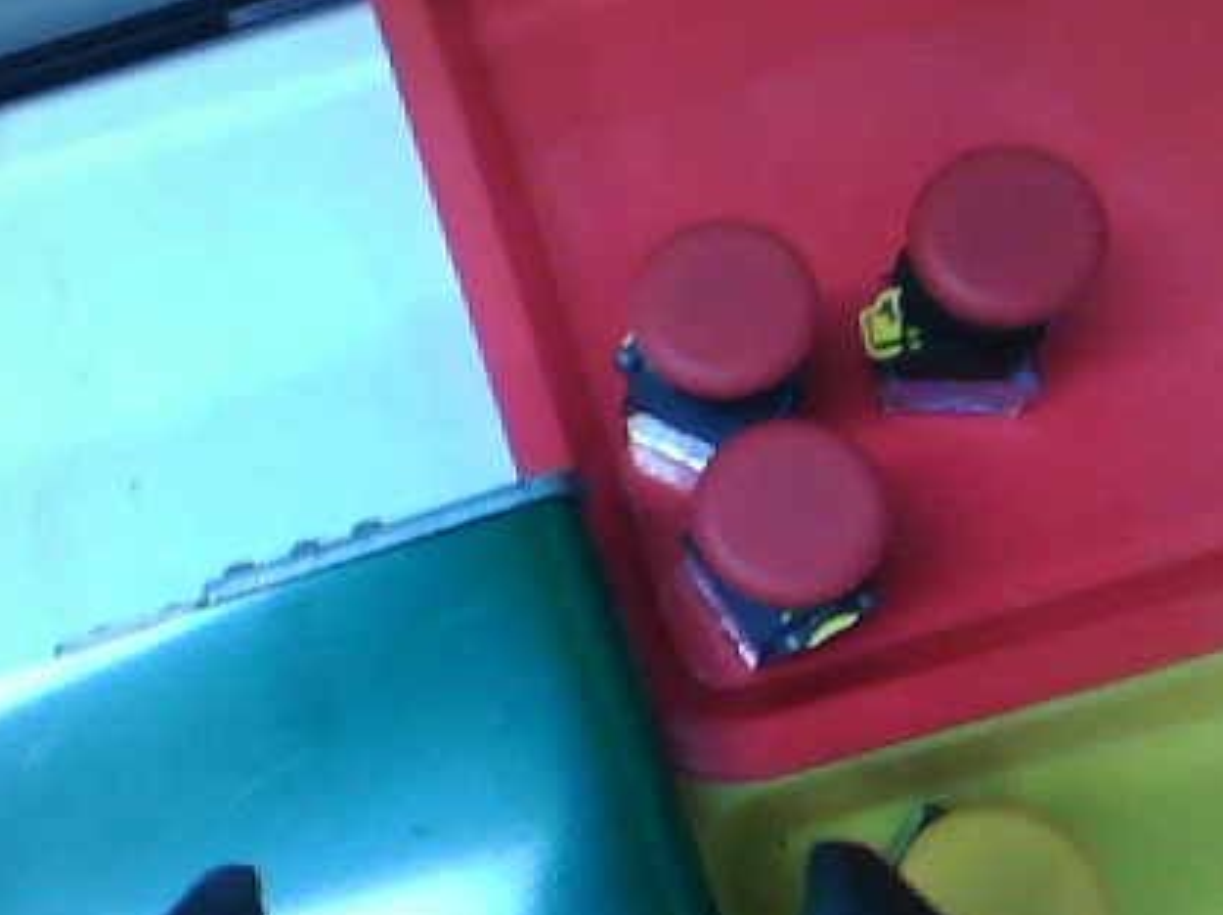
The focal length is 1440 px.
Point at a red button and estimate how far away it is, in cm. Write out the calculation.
Pixel: (790, 517)
Edges: (693, 514), (887, 514)
Size in pixels = 887 − 693 = 194 px
Physical size ≈ 3.7 cm
Distance from the camera = focal length × physical size ÷ size in pixels = 1440 × 3.7 ÷ 194 = 27.5 cm
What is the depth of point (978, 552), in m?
0.35
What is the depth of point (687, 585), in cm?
35.4
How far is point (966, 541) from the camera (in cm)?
35.0
